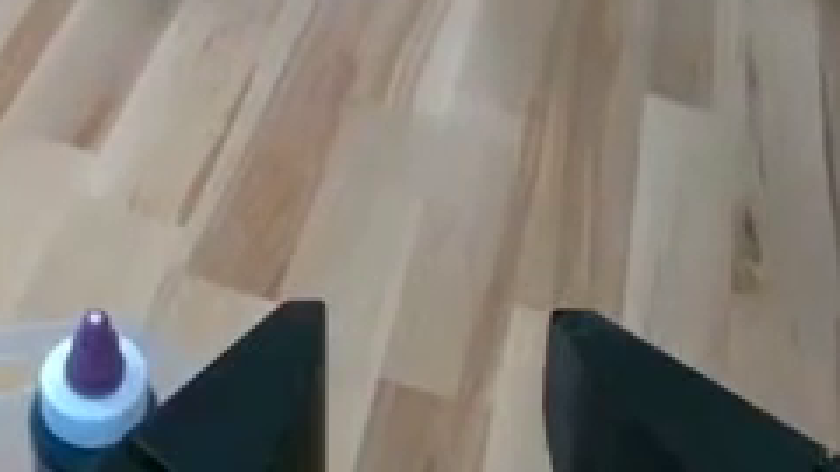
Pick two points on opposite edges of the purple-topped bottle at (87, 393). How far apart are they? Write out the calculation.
Actual span: about 3.6 cm
Endpoints: (36, 445), (135, 346)
Span in the image = sqrt((135 - 36)^2 + (445 - 346)^2) = 140 px
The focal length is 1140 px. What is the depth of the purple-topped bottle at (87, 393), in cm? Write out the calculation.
Distance = focal length * actual span / span in the image = 1140 * 3.6 / 140 = 29.3 cm
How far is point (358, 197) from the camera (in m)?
0.483
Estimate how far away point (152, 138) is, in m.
0.484
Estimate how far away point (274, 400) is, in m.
0.083
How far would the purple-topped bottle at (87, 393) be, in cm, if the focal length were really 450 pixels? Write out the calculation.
Distance = focal length * actual span / span in the image = 450 * 3.6 / 140 = 11.6 cm
